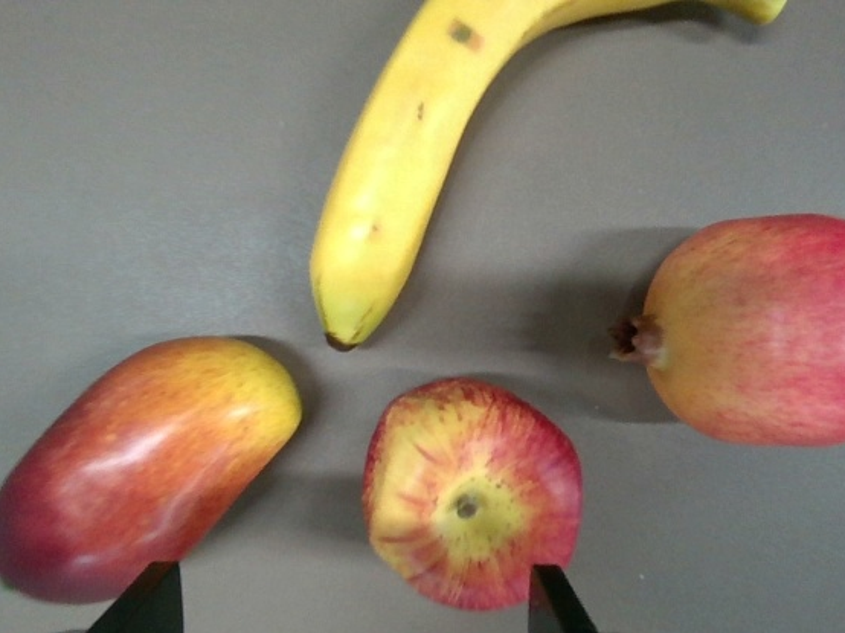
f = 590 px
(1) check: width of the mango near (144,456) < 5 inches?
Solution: Yep.
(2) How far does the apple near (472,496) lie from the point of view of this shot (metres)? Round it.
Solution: 0.17 metres.
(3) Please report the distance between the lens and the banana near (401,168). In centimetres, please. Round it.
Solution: 19 centimetres.
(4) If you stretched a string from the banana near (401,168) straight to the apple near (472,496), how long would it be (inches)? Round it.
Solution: 4 inches.
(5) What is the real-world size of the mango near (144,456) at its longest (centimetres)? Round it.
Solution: 11 centimetres.
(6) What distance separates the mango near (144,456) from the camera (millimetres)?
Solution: 184 millimetres.
